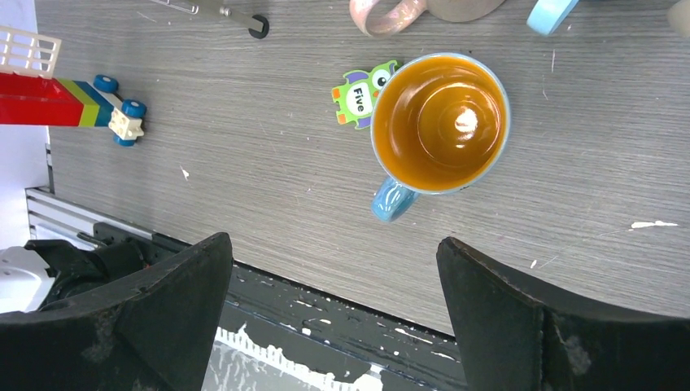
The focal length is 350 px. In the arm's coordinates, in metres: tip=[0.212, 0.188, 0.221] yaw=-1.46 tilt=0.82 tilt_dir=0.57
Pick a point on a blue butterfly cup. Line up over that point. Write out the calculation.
Blue butterfly cup: at (396, 195)
Spot straight below the gripper: (405, 202)
Error right in the image ~ -0.006 m
Error up in the image ~ 0.005 m
Image right, in the arm's axes = (cos(yaw), sin(yaw)) = (cos(-1.46), sin(-1.46)) = (0.111, -0.994)
Image up, in the arm's axes = (-sin(yaw), cos(yaw)) = (0.994, 0.111)
Move = error right * image right + error up * image up = -0.006 * (0.111, -0.994) + 0.005 * (0.994, 0.111) = (0.004, 0.007) m
New position = tip + move = (0.212, 0.188) + (0.004, 0.007) = (0.216, 0.195) m
Length of the move = sqrt(0.004**2 + 0.007**2) = 0.008 m
Lined up before the move (within 0.02 m)? 0.008 < 0.02, so yes
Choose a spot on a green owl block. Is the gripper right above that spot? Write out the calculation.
Green owl block: at (355, 95)
Spot straight below the gripper: (405, 202)
Error right in the image ~ -0.070 m
Error up in the image ~ 0.085 m
Image right, in the arm's axes = (cos(yaw), sin(yaw)) = (cos(-1.46), sin(-1.46)) = (0.111, -0.994)
Image up, in the arm's axes = (-sin(yaw), cos(yaw)) = (0.994, 0.111)
Move = error right * image right + error up * image up = -0.070 * (0.111, -0.994) + 0.085 * (0.994, 0.111) = (0.077, 0.079) m
New position = tip + move = (0.212, 0.188) + (0.077, 0.079) = (0.289, 0.267) m
Length of the move = sqrt(0.077**2 + 0.079**2) = 0.110 m
Lined up (within 0.02 m)? 0.110 >= 0.02, so no
